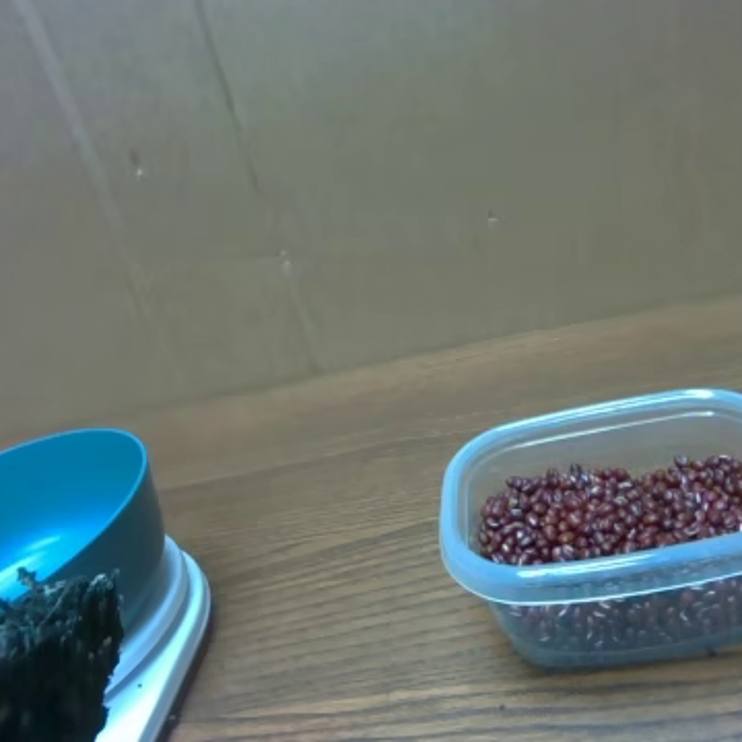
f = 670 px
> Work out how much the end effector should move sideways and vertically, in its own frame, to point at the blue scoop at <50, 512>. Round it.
Move 9 inches to the left and 7 inches down.
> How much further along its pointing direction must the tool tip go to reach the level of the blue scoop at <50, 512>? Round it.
Approx. 10 inches.
